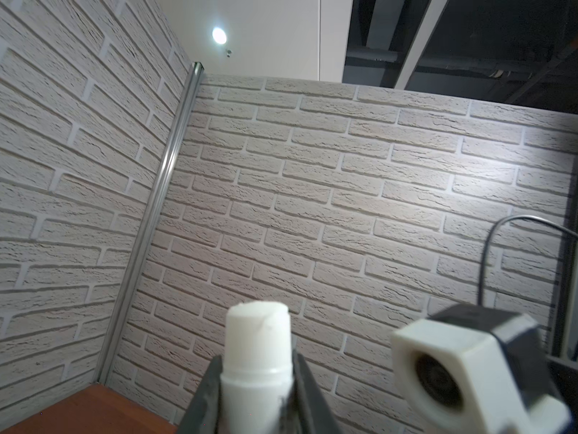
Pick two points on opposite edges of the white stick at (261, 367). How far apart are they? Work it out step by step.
Physical size ≈ 2.3 cm
Opposite edges: (221, 366), (292, 368)
Apparent size = √((292 - 221)² + (368 - 366)²) = 71 px
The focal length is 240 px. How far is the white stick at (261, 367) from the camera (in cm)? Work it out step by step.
Depth = focal length × physical size / apparent size = 240 × 2.3 / 71 = 7.8 cm
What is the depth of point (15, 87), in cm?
39.9
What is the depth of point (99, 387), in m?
0.659
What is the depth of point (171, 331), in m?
0.702
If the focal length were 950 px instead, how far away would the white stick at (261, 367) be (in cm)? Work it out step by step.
Depth = focal length × physical size / apparent size = 950 × 2.3 / 71 = 30.8 cm
